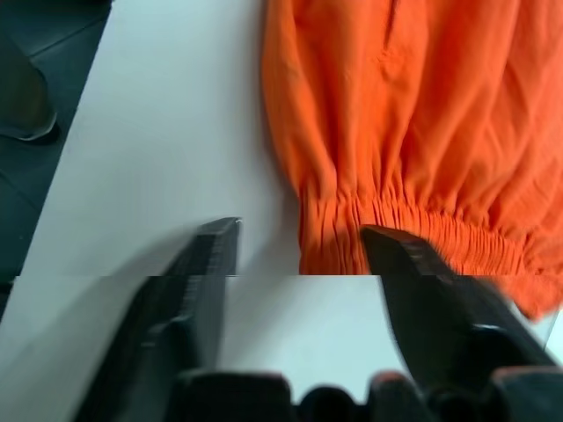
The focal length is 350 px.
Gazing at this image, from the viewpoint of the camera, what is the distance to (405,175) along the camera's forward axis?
12.6cm

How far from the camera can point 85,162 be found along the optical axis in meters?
0.10

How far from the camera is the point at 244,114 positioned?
0.11 m

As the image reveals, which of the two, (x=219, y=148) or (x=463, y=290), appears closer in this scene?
(x=463, y=290)

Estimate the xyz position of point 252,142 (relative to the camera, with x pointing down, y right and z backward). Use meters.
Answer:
(-0.022, -0.008, -0.112)

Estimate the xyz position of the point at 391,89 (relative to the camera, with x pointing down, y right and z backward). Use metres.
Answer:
(-0.042, 0.040, -0.120)

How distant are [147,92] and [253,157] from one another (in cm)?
3.7

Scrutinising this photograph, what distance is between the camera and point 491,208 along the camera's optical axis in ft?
0.47

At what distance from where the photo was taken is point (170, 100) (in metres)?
0.10

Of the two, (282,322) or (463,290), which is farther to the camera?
(282,322)

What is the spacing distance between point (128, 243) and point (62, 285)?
0.02 metres

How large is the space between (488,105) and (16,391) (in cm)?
18.0

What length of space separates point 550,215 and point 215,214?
0.489ft

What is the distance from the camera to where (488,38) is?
5.02 inches

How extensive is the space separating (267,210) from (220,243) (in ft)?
0.09

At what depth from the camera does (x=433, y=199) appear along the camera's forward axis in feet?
0.43

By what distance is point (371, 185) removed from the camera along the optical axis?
0.12 metres

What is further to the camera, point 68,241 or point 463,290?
point 68,241

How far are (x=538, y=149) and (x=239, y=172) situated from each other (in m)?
0.13

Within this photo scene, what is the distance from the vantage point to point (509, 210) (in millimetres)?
144

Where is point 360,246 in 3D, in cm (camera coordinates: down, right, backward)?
(1.2, 2.7, -11.3)
